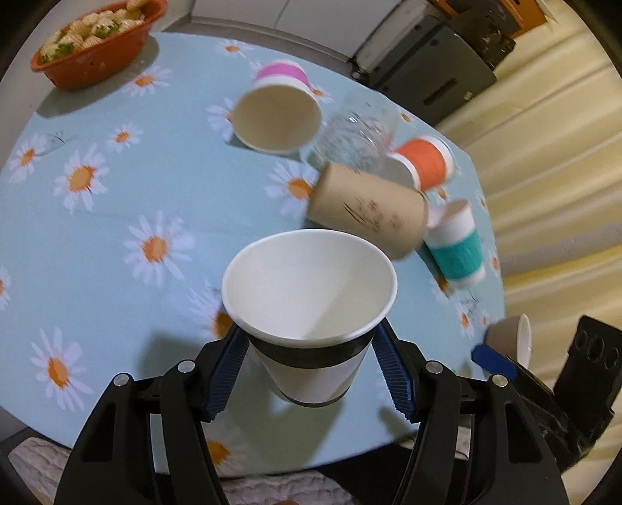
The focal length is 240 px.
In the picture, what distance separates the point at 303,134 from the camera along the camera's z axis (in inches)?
7.32

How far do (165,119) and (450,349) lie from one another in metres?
0.410

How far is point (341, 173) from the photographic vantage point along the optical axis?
0.550 ft

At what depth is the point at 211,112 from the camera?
18.9 centimetres

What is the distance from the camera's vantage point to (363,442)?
176 mm

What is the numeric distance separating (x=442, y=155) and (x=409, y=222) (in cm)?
13.3

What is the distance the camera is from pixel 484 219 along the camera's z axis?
39.4cm

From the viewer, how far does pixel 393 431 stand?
19.2 cm

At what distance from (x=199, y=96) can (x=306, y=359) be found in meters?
0.258

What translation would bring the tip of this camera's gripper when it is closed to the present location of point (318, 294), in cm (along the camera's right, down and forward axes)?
(0.3, -1.9, -1.8)

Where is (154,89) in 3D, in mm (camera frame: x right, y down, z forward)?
(-167, -181, 163)

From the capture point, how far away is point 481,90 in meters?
0.702

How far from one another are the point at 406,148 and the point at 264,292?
0.222m

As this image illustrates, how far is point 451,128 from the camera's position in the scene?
928mm

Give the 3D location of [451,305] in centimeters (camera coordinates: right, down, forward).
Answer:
(18.4, 6.0, 27.4)

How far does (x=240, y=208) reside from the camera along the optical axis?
182 millimetres

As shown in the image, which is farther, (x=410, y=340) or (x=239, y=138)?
(x=410, y=340)

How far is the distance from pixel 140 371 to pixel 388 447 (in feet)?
0.790

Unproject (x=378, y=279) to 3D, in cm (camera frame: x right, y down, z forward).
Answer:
(2.9, 0.9, 10.3)

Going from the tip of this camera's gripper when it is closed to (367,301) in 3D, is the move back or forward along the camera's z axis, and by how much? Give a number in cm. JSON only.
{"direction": "back", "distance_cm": 2.8}

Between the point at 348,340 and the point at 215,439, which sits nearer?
the point at 348,340

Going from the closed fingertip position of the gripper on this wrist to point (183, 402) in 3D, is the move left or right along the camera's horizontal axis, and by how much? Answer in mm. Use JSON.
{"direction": "left", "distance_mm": 38}

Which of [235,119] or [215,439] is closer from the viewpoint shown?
[215,439]

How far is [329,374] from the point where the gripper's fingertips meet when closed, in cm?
4.0

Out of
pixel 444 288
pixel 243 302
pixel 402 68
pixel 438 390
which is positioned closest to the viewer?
pixel 438 390

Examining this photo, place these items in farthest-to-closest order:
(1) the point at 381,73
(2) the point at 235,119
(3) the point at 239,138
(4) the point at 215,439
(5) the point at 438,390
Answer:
(1) the point at 381,73
(3) the point at 239,138
(2) the point at 235,119
(4) the point at 215,439
(5) the point at 438,390

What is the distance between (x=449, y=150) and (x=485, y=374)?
1.155ft
